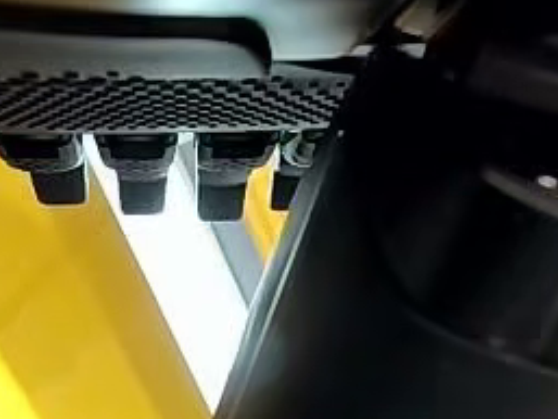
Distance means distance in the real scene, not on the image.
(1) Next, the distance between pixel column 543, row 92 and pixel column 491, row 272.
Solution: 0.7 inches
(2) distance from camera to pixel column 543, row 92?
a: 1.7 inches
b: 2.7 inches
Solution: b
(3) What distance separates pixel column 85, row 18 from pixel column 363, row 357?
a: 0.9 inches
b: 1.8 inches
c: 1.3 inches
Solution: b
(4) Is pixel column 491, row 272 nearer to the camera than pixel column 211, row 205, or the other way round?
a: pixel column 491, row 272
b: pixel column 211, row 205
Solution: a
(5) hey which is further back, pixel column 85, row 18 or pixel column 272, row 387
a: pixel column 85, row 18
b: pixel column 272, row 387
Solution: b
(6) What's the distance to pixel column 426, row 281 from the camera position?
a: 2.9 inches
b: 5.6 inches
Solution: a
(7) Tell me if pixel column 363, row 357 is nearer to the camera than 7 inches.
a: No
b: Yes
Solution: b
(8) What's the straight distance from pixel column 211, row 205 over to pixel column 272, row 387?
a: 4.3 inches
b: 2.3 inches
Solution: a
